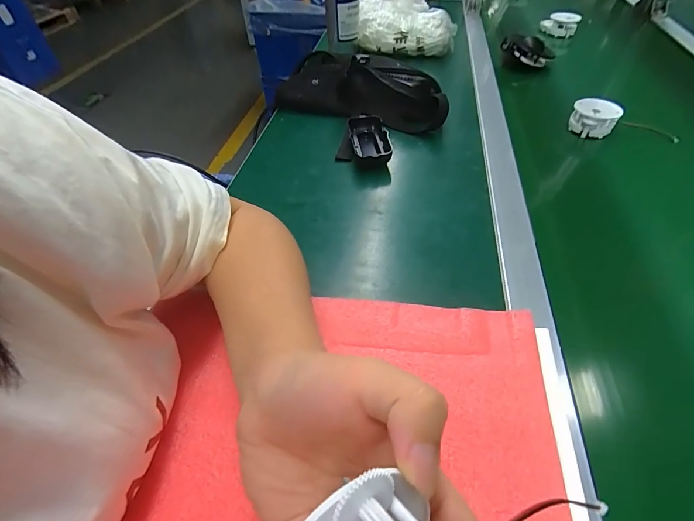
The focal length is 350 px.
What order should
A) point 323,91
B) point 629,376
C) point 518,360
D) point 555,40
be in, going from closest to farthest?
1. point 518,360
2. point 323,91
3. point 555,40
4. point 629,376

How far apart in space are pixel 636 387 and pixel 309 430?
4.442 ft

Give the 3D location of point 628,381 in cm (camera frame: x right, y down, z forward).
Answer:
(88.3, 38.1, 110.3)

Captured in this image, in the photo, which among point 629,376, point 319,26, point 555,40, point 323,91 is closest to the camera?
point 323,91

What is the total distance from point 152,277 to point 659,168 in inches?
39.41

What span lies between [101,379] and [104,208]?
0.321 feet

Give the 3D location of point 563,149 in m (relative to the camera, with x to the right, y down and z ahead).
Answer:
(0.354, -0.181, 0.574)

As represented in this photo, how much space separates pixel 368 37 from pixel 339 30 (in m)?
0.07

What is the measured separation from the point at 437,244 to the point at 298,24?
171.3 centimetres

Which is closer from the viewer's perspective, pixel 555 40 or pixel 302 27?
pixel 555 40

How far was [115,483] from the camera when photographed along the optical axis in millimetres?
196

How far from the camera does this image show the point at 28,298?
172 millimetres

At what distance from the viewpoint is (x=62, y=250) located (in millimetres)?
180

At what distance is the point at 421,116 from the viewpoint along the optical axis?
562 mm

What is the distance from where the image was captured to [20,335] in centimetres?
17.0

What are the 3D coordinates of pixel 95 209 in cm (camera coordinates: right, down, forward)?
(-13.9, -2.8, 19.4)

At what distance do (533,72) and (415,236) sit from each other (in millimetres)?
551

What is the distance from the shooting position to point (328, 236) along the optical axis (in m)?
0.41

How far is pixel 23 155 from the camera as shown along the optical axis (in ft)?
0.56

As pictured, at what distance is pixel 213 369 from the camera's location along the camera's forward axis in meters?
0.30

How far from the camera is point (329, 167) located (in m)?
0.51

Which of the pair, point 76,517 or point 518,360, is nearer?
point 76,517

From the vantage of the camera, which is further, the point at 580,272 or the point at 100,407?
the point at 580,272
